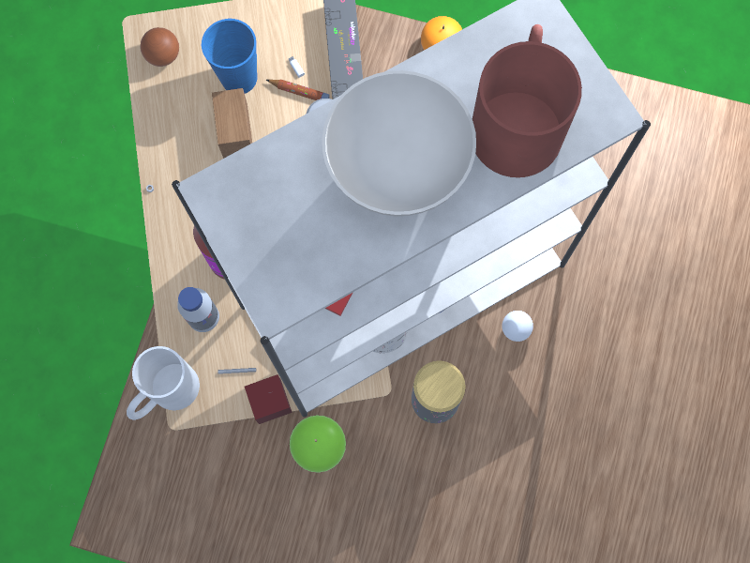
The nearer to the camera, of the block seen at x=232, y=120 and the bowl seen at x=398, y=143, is the bowl.
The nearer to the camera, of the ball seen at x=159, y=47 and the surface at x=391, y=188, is the surface at x=391, y=188.
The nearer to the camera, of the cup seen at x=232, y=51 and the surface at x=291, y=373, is the surface at x=291, y=373.
